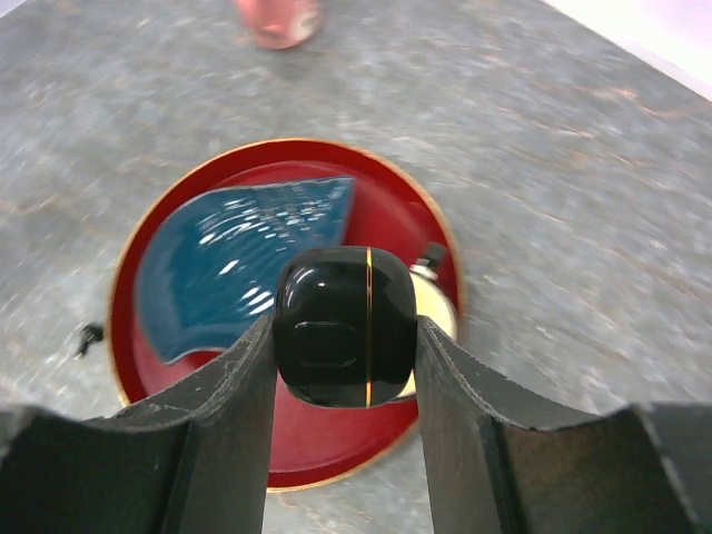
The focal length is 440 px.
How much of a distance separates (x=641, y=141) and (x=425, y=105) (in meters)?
0.209

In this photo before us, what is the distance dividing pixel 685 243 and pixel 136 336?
487mm

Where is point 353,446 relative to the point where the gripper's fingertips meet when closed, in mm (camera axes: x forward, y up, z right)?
(192, -120, 1)

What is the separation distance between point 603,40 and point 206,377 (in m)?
0.534

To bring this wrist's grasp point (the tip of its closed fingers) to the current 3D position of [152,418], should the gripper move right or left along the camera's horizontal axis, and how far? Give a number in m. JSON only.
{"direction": "left", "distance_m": 0.030}

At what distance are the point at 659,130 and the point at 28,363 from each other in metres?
0.626

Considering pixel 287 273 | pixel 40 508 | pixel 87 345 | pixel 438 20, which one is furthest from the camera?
pixel 438 20

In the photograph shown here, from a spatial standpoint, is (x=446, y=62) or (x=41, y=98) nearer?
(x=446, y=62)

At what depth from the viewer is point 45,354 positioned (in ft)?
1.277

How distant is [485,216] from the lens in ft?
1.307

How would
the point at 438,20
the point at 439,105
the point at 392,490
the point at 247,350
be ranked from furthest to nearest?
the point at 438,20, the point at 439,105, the point at 392,490, the point at 247,350

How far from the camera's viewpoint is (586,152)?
1.349ft

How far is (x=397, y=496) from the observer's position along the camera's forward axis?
0.330 metres

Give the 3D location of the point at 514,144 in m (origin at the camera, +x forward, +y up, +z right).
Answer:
(0.421, 0.120, 0.156)

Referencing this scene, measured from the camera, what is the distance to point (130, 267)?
1.270 ft

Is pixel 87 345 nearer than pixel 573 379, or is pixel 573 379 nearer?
pixel 573 379

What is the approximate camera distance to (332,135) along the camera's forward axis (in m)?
0.440

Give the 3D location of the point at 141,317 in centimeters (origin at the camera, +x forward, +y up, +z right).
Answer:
(35.5, -4.1, -17.4)

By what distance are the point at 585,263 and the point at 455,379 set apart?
339 mm

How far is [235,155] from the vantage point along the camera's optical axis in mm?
413

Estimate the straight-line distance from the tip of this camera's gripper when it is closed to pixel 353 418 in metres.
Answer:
0.223

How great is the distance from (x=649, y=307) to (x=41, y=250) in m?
0.561

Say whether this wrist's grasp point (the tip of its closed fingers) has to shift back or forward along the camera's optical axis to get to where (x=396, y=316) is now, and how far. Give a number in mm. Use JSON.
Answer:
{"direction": "back", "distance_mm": 19}

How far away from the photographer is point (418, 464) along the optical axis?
336mm

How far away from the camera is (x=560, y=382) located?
34.7cm

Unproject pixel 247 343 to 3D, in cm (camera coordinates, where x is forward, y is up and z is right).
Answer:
(11.7, -2.0, -2.9)

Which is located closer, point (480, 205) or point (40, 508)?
point (40, 508)
